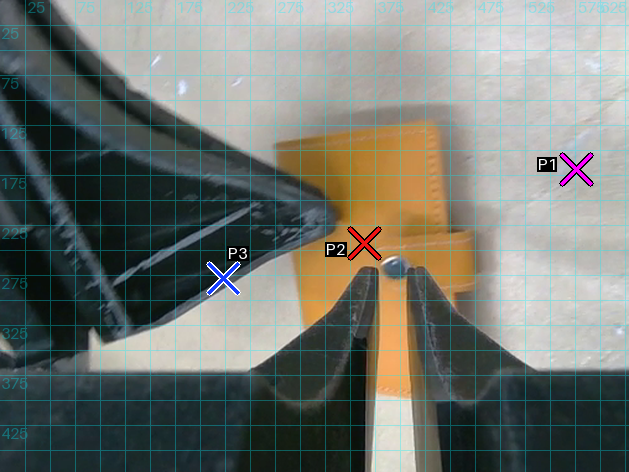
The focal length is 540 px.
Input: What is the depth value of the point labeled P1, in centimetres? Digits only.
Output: 16.9
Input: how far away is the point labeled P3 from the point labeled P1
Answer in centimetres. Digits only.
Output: 12.6
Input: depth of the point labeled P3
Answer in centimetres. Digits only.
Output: 19.2
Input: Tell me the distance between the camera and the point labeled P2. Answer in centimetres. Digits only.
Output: 20.7
